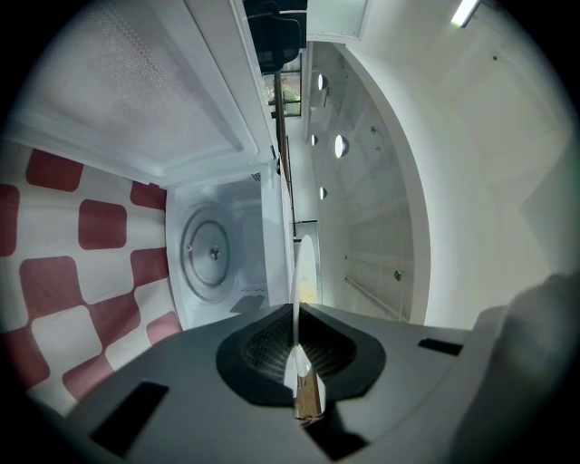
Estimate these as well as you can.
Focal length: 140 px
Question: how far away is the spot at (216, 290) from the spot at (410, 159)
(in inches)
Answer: 66.2 in

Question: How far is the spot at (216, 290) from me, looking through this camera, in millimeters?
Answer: 326 mm

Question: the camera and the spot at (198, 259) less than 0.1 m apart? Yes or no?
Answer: no

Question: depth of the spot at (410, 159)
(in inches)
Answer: 37.3 in

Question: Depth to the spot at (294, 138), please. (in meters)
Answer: 5.532 m

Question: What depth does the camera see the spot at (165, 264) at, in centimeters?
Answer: 21.9 cm

